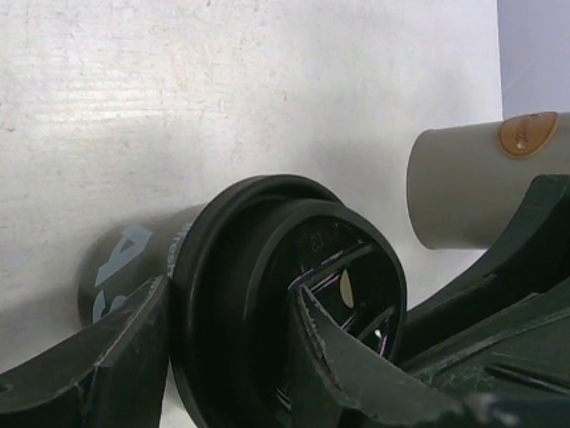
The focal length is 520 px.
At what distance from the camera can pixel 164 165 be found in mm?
243

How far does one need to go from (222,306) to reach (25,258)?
3.91 inches

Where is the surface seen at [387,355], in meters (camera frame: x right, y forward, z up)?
(0.033, 0.173, -0.046)

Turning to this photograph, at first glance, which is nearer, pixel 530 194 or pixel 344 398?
pixel 344 398

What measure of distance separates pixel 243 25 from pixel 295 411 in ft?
0.76

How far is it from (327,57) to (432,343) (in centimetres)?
21.3

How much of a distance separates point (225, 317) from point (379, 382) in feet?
0.20

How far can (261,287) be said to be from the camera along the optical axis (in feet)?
0.45

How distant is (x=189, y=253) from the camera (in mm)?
138

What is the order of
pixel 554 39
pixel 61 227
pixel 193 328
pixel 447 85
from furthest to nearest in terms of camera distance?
pixel 554 39
pixel 447 85
pixel 61 227
pixel 193 328

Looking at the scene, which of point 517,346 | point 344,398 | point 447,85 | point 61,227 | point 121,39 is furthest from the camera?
point 447,85

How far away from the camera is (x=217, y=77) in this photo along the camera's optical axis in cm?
27.1

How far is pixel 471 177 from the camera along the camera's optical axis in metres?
0.41

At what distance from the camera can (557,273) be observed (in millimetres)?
220

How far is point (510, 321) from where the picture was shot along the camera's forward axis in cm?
17.3

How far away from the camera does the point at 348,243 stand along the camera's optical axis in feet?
0.55

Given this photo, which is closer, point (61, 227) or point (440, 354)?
point (440, 354)

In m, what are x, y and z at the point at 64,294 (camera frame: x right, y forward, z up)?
(-0.089, 0.202, -0.032)

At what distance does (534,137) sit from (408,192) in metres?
0.10

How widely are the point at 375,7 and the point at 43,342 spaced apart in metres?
0.33

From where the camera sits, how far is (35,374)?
0.08 m

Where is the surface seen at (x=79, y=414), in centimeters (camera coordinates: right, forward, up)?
(-2.7, 6.7, -2.7)

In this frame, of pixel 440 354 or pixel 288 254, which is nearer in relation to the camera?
pixel 288 254
